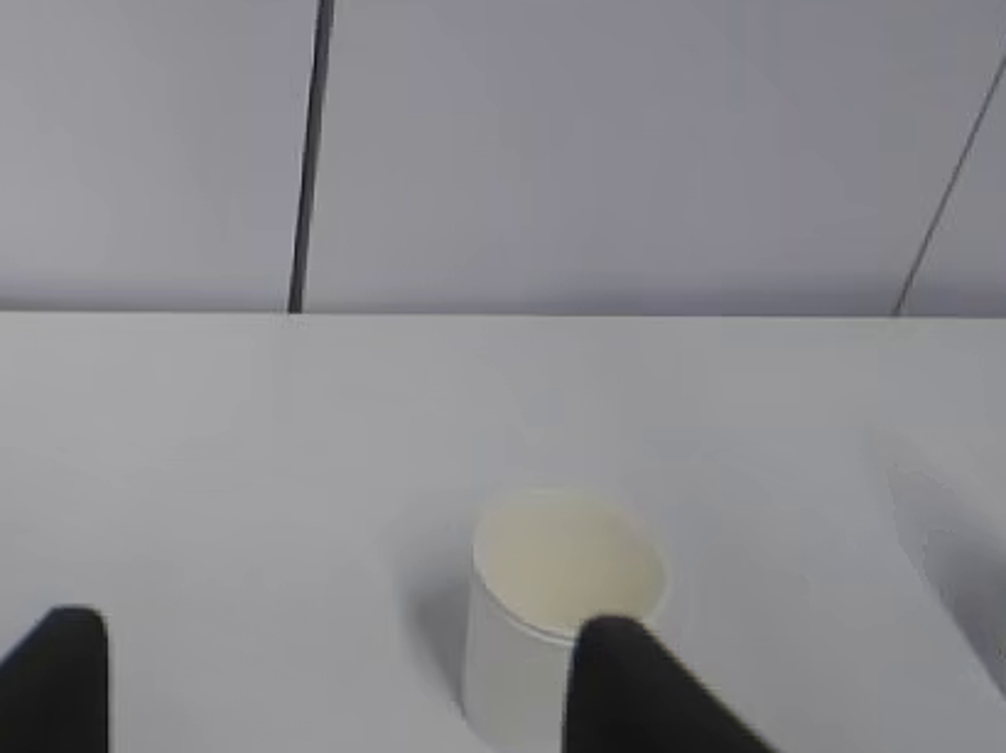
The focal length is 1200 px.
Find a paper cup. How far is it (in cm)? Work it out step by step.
Position in the image: (560, 558)
Edges: (465, 713), (609, 505)
Size in the image = √((609 - 465)² + (713 - 505)²) = 253 px
True size ≈ 9.9 cm
Distance from the camera = focal length · true size / size in the image = 1200 · 9.9 / 253 = 47.0 cm
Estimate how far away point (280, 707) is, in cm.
47.5
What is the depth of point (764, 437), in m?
0.642
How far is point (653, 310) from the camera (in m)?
0.748
